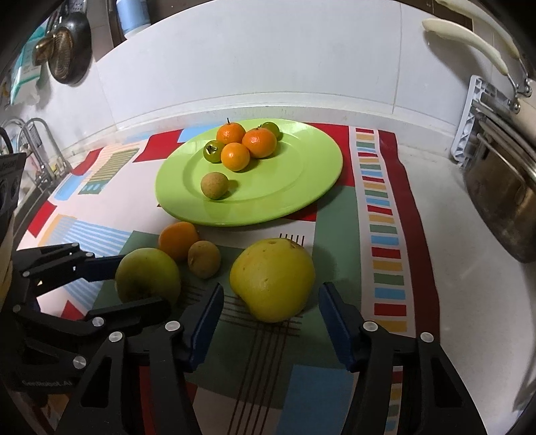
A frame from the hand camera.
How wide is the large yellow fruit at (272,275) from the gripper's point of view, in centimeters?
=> 4.3
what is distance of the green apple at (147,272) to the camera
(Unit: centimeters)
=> 11.1
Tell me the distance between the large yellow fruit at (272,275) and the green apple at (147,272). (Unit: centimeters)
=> 7.9
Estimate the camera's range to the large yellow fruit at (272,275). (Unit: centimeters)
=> 10.0
